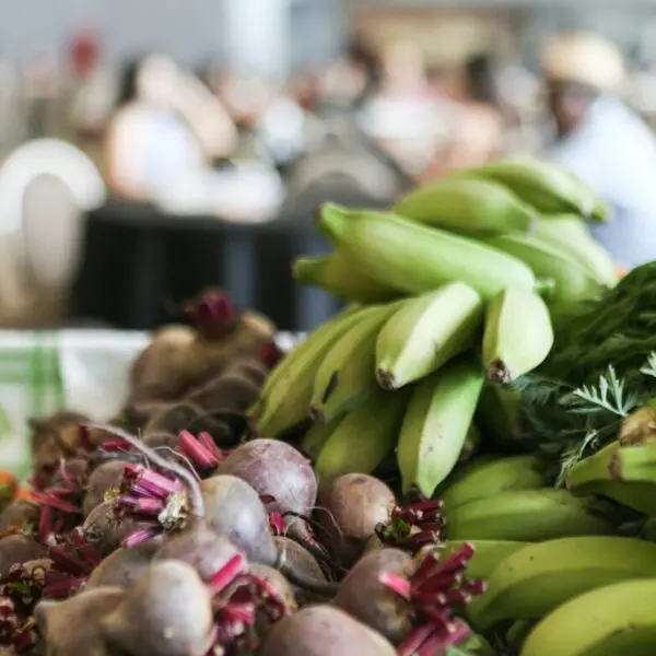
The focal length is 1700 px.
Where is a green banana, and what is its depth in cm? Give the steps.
Pixel: (420, 253)
Endpoints: (319, 222), (534, 285)
Span in pixels = √((534 − 319)² + (285 − 222)²) = 224 px
True span ≈ 17.7 cm
Distance from the camera = focal length × true span / span in pixels = 1700 × 17.7 / 224 = 134.3 cm
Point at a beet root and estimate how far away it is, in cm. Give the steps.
Pixel: (377, 594)
Endpoints: (373, 553), (387, 639)
Span in pixels = √((387 − 373)² + (639 − 553)²) = 87 px
True span ≈ 5.1 cm
Distance from the camera = focal length × true span / span in pixels = 1700 × 5.1 / 87 = 99.7 cm
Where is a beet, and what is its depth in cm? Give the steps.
Pixel: (274, 475)
Endpoints: (234, 449), (316, 500)
Span in pixels = √((316 − 234)² + (500 − 449)²) = 97 px
True span ≈ 6.4 cm
Distance from the camera = focal length × true span / span in pixels = 1700 × 6.4 / 97 = 112.2 cm
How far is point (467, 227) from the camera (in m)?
1.428
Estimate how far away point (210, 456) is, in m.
1.149
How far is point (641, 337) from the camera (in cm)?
123.1
